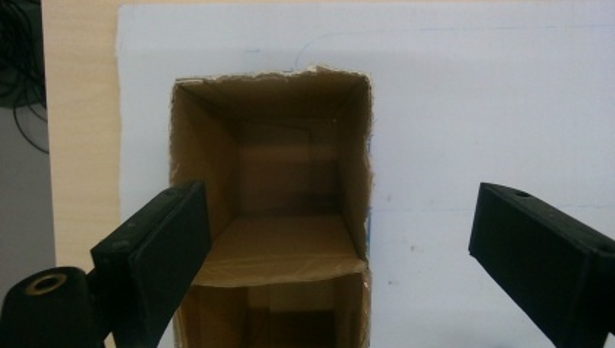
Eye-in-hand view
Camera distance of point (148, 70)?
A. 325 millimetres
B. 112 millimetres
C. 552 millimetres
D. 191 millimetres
A

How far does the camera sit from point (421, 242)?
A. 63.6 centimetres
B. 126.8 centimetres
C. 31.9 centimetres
C

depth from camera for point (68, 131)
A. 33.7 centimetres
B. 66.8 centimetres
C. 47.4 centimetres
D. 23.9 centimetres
A

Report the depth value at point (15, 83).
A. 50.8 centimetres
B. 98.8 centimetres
B

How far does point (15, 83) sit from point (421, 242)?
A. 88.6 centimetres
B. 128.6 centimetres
B

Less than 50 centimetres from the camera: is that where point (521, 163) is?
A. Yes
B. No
A

